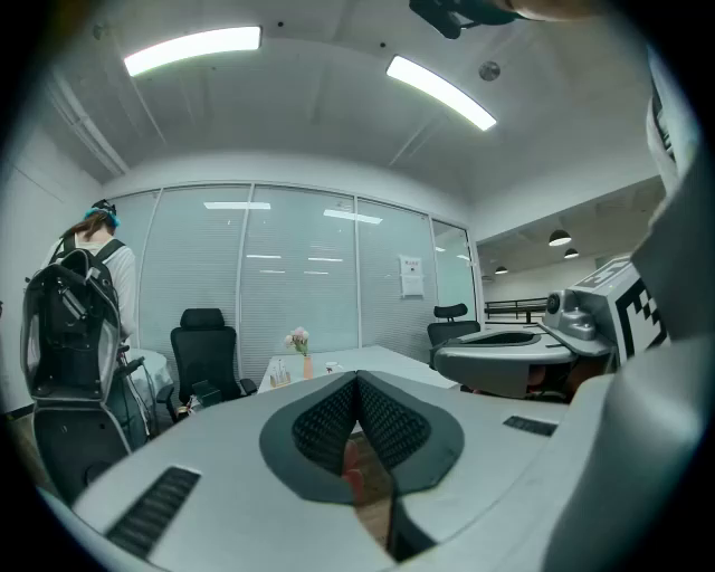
Query: Does the spot at pixel (212, 270) lie farther from the camera than the spot at pixel (336, 172)? Yes or no?
Result: no
Query: Can you estimate how far the spot at pixel (377, 187) is from the spot at pixel (288, 228)?
Result: approx. 1.24 m
Query: Figure out the depth difference between the spot at pixel (406, 249) and the closer spot at pixel (288, 228)
Result: approx. 0.48 m
